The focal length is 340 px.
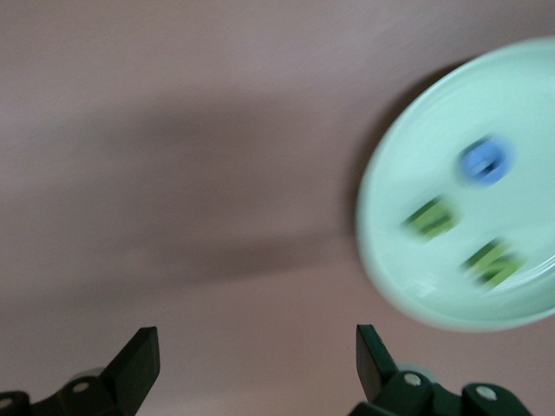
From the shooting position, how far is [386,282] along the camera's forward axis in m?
0.242

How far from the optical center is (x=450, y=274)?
0.850 ft

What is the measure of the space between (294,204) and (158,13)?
152 mm

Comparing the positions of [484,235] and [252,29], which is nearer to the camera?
[252,29]

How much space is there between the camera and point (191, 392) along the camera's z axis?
31.0 cm

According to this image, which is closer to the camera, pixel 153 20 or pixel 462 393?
pixel 462 393

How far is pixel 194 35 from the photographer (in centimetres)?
20.9

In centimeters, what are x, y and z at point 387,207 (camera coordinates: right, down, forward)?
(7.7, -0.1, 23.9)

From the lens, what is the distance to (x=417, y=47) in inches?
8.29

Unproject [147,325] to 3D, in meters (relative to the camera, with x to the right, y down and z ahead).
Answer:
(-0.112, 0.099, 0.285)

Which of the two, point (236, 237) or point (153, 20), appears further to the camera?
point (236, 237)

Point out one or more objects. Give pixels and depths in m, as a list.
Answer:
- green plate (390,251): 0.246 m

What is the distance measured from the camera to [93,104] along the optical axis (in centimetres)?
22.4

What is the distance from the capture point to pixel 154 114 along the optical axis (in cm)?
22.6

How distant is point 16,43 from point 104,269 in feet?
0.543

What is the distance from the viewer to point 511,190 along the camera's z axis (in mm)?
238

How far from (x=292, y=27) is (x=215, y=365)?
277 millimetres

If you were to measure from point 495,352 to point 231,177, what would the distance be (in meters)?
0.273
